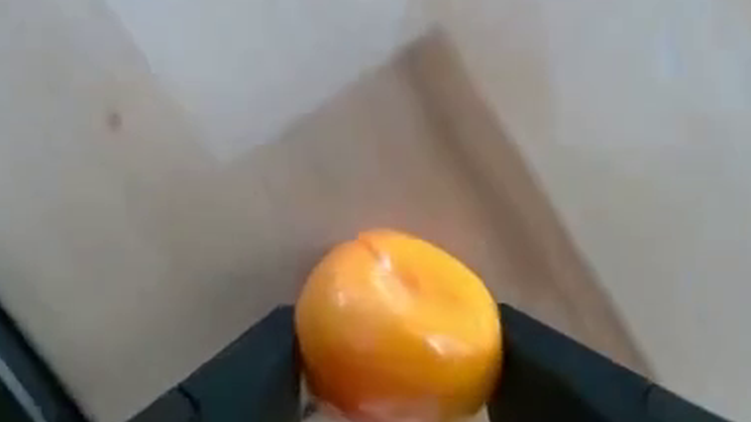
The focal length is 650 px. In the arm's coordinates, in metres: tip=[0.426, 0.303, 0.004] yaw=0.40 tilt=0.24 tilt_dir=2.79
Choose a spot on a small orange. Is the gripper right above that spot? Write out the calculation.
Small orange: pixel (399, 333)
Going straight down, the gripper lands at: (401, 326)
Error right in the picture ≈ 0.001 m
Error up in the picture ≈ 0.008 m
Picture right, in the arm's axes = (cos(yaw), sin(yaw)) = (cos(0.40), sin(0.40)) = (0.921, 0.389)
Picture up, in the arm's axes = (-sin(yaw), cos(yaw)) = (-0.389, 0.921)
Move = error right × picture right + error up × picture up = 0.001 × (0.921, 0.389) + 0.008 × (-0.389, 0.921) = (-0.002, 0.008) m
New position = tip + move = (0.426, 0.303) + (-0.002, 0.008) = (0.424, 0.311) m
Length of the move = √((-0.002)² + 0.008²) = 0.008 m
Lined up (within 0.02 m)? 0.008 < 0.02, so yes
